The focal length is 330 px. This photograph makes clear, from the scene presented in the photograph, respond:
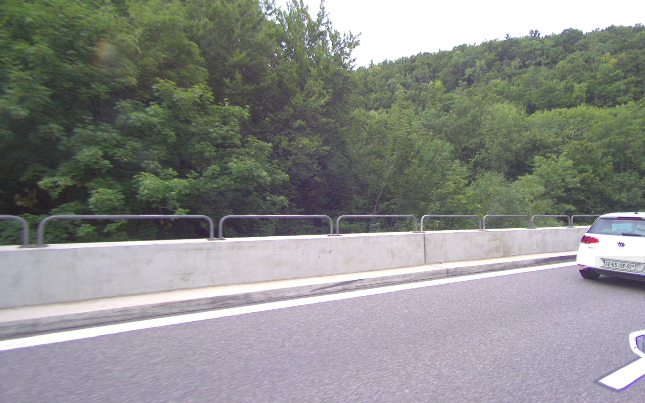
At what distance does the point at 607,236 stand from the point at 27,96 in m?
10.8

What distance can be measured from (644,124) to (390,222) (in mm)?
52264

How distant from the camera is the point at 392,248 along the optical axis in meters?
7.29

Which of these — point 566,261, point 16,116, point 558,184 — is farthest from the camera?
point 558,184

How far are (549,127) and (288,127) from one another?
55.8m

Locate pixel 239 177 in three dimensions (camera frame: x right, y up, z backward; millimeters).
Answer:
(-2224, 671, -8627)

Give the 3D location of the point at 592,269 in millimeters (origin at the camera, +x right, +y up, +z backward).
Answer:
(4616, -1082, -5708)

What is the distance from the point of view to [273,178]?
1039cm

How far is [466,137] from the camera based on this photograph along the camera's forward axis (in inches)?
2340

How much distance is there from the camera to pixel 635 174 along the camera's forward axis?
4707 cm

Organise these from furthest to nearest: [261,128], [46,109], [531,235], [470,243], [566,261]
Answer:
1. [261,128]
2. [531,235]
3. [470,243]
4. [46,109]
5. [566,261]

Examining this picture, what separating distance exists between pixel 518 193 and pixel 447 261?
10418 mm

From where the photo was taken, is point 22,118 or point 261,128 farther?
point 261,128

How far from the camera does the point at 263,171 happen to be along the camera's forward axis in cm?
888

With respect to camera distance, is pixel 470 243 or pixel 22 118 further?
pixel 470 243

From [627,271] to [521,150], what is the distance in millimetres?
52695

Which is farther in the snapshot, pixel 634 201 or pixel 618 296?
pixel 634 201

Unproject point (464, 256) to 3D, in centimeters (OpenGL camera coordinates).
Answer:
(358, -128, -847)

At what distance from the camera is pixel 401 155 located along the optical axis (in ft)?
41.9

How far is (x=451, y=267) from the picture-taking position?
7324 mm

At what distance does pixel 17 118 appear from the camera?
21.5ft

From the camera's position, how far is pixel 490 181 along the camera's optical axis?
16914mm

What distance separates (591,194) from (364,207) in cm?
4291
